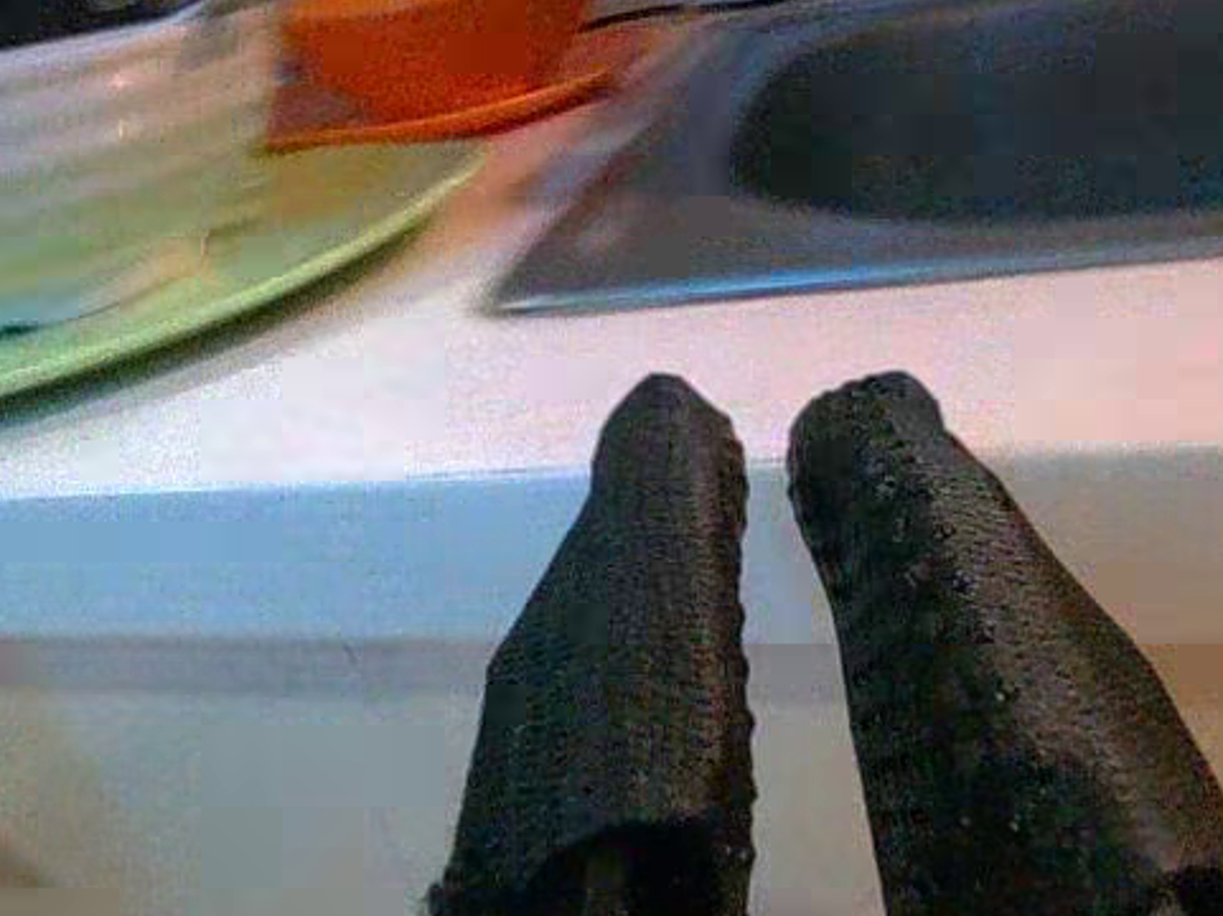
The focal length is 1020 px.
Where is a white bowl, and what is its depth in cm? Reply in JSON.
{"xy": [41, 169], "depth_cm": 22.4}
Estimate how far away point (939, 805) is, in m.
0.06
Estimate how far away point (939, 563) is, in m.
0.07
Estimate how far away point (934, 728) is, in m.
0.07
